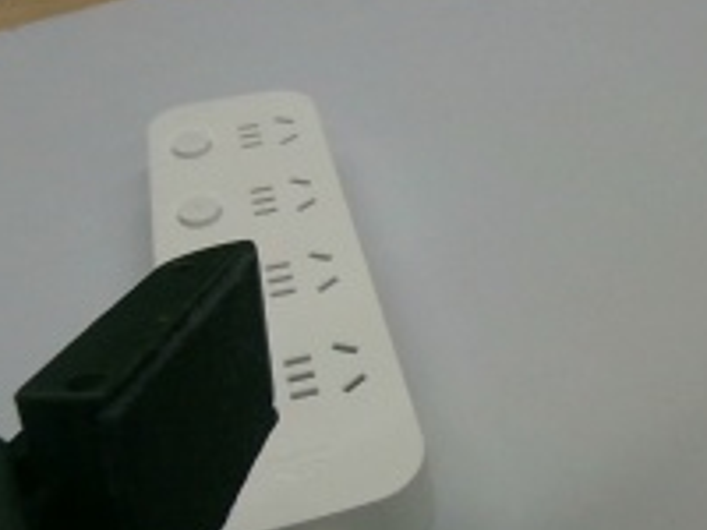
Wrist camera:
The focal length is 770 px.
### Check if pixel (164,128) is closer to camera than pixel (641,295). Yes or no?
No

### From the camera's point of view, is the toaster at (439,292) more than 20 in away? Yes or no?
I don't see a toaster.

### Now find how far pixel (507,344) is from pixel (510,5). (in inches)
Approx. 10.6 in

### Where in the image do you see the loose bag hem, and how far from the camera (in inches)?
I don't see the loose bag hem anywhere in the frame.

